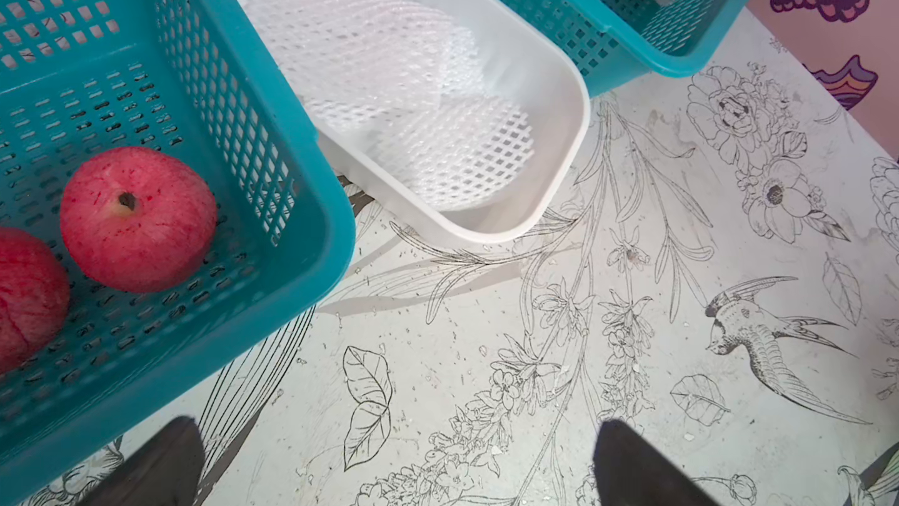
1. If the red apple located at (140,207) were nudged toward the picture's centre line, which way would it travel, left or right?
Right
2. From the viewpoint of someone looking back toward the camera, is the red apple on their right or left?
Right
